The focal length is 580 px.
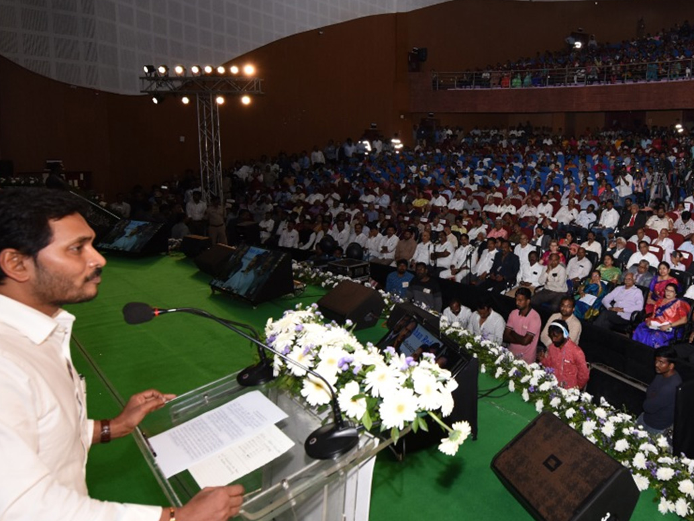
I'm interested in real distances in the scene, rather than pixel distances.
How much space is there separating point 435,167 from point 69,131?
896cm

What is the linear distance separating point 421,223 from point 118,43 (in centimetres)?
851

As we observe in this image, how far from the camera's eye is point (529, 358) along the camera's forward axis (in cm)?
575

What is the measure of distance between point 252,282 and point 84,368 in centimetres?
185

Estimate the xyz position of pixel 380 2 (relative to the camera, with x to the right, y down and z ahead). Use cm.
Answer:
(112, -873, 1957)

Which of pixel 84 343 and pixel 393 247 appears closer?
pixel 84 343

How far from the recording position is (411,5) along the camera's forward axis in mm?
20445

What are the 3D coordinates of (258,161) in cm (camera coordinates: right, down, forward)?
(-252, -281, 1640)

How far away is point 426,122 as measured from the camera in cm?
2139

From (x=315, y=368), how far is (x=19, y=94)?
12.9 meters

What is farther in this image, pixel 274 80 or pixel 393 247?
pixel 274 80

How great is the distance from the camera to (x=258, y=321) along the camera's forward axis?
5144mm

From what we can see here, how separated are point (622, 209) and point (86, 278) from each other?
10908mm

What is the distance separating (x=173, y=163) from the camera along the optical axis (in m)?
15.1

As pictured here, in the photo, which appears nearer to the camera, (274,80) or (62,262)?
(62,262)

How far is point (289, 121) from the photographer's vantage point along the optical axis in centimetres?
1779

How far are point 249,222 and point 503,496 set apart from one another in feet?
32.5

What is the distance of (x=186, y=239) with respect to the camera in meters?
7.76

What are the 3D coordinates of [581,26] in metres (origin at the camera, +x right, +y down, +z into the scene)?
(10.25, -10.22, 25.27)

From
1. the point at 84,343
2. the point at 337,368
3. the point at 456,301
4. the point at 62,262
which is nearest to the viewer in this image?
the point at 62,262

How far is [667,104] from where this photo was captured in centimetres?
1586

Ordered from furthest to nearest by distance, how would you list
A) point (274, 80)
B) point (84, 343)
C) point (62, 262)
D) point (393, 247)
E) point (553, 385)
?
point (274, 80) → point (393, 247) → point (84, 343) → point (553, 385) → point (62, 262)

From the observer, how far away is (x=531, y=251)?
835 cm
